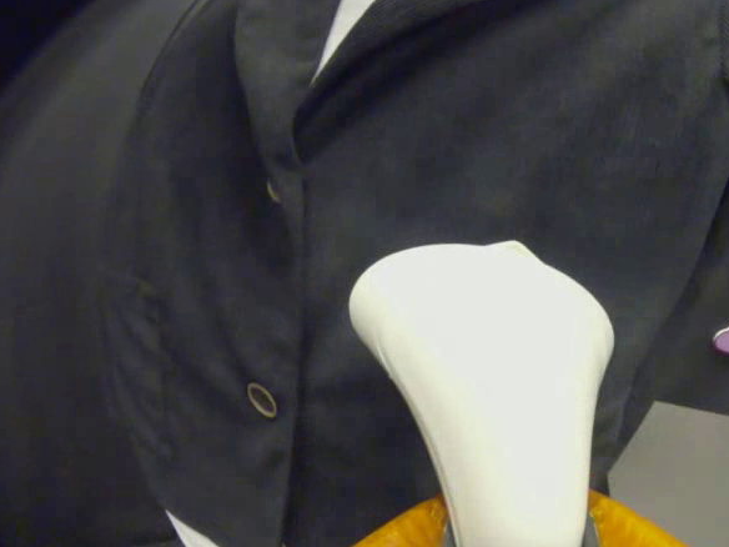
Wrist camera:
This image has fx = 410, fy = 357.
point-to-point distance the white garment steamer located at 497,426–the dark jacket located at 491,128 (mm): 136
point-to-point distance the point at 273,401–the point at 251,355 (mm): 28
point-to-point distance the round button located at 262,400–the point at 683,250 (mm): 217
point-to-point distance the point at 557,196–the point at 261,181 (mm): 135
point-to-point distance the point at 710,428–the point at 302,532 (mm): 404
